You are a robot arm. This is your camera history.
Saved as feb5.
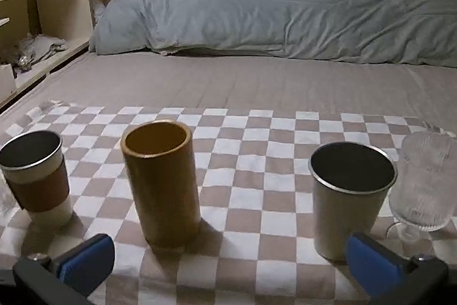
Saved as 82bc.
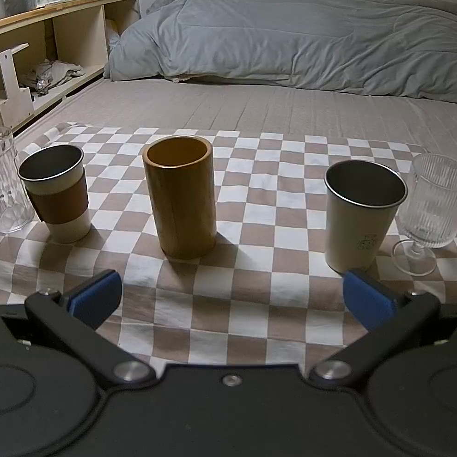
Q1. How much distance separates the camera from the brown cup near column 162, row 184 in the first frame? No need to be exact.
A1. 34 cm

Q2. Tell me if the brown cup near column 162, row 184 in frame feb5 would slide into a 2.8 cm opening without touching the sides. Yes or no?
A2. no

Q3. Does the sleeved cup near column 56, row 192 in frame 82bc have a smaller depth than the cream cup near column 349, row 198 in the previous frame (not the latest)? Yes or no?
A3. no

